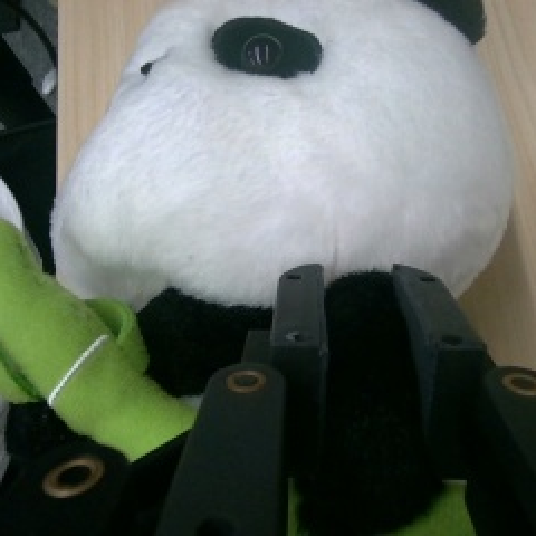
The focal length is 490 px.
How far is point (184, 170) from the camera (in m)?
0.122
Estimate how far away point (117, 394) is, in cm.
9.4
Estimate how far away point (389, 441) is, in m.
0.086
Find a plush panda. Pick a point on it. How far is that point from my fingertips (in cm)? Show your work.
Where the fingertips would meet: pixel (345, 305), depth ≈ 11.2 cm
Plush panda: pixel (295, 146), depth ≈ 13.4 cm
Ahead = object depth - fingertip depth = 13.4 - 11.2 = 2.2 cm
Right of the fingertips ≈ -1.2 cm
Down from the fingertips ≈ -4.2 cm
Total distance = √(ahead² + right² + down²) = √(2.2² + (-1.2)² + (-4.2)²) = 4.9 cm
